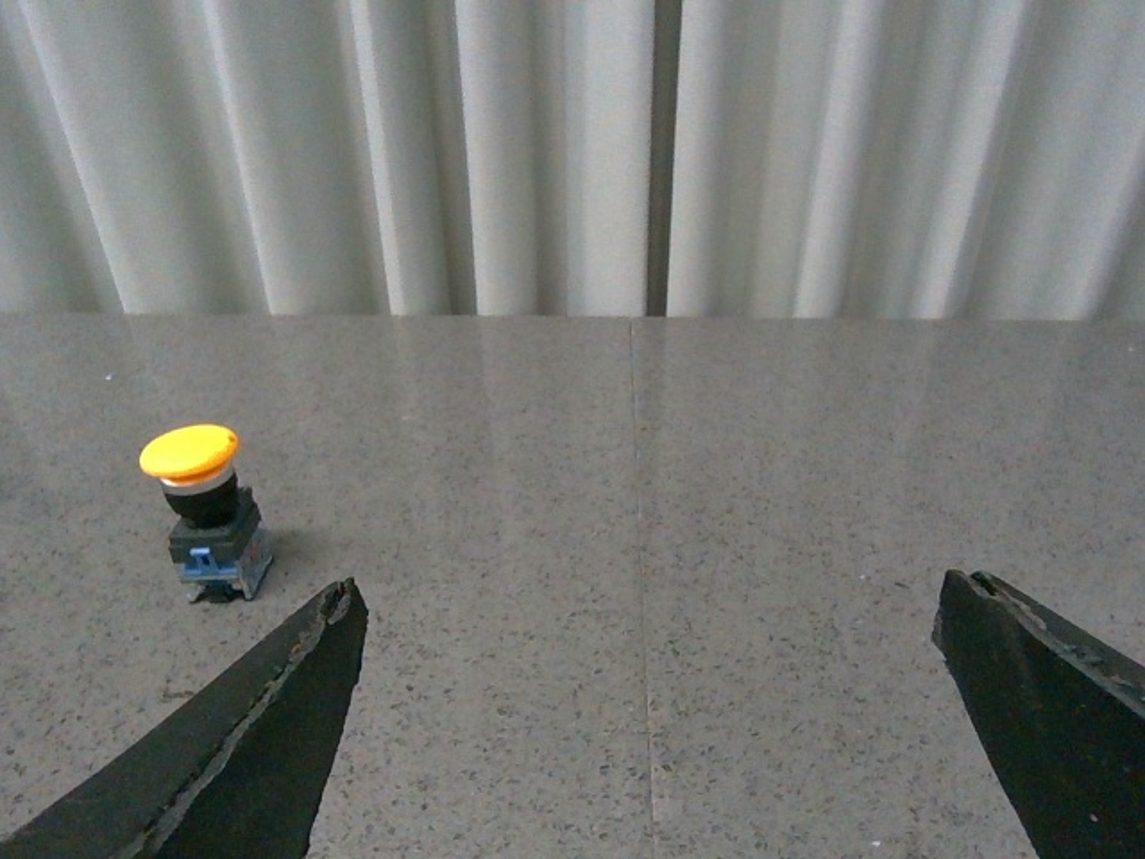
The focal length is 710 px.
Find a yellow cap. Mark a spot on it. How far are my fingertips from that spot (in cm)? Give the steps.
Where the fingertips would meet: at (629, 597), depth ≈ 10.0 cm
Yellow cap: at (188, 455), depth ≈ 29.3 cm
Forward = object depth − fingertip depth = 29.3 − 10.0 = 19.3 cm
Right of the fingertips ≈ -16.7 cm
Down from the fingertips ≈ -1.5 cm
Total distance = √(forward² + right² + down²) = √(19.3² + (-16.7)² + (-1.5)²) = 25.6 cm
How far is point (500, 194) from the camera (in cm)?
62.5
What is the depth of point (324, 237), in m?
0.66
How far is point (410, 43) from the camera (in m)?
0.58
